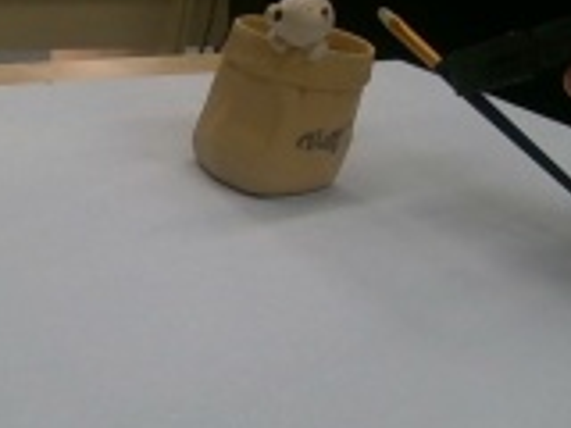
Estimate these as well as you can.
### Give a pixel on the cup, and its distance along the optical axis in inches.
(280,112), 15.3 in

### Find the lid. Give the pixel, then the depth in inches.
This photo doesn't show any lid.

